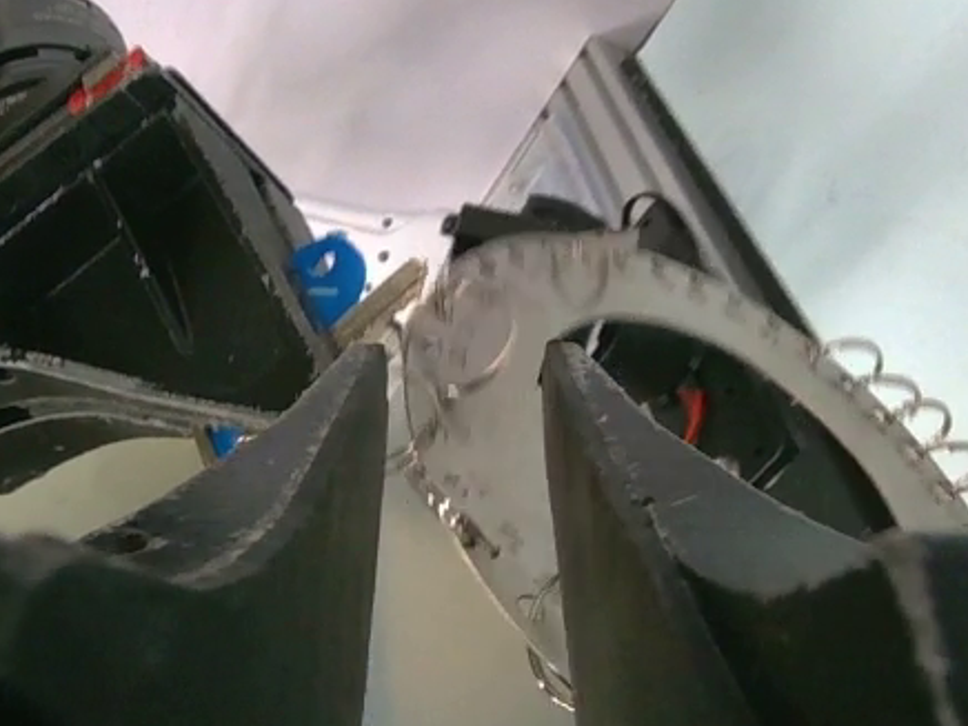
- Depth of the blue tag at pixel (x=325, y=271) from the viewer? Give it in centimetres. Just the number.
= 18.1
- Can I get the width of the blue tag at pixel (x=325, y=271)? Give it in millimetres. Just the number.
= 13
